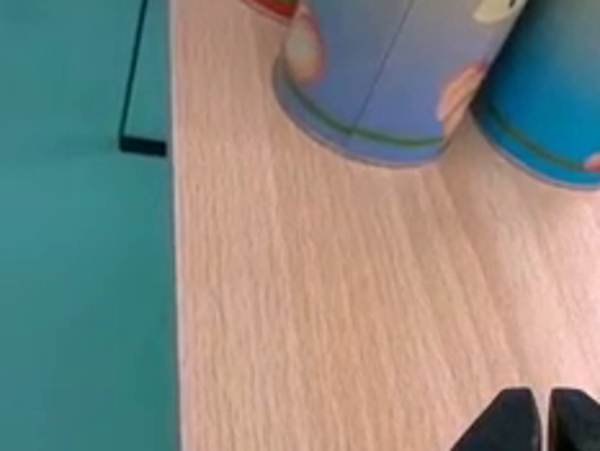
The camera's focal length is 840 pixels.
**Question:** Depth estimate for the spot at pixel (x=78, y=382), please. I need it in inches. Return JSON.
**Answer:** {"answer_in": 14.5}

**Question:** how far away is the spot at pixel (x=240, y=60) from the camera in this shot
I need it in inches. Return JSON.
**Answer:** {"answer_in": 12.0}

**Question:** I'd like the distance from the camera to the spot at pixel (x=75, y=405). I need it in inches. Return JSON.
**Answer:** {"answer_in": 14.3}

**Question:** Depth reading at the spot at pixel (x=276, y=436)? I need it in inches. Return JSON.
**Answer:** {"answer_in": 8.4}

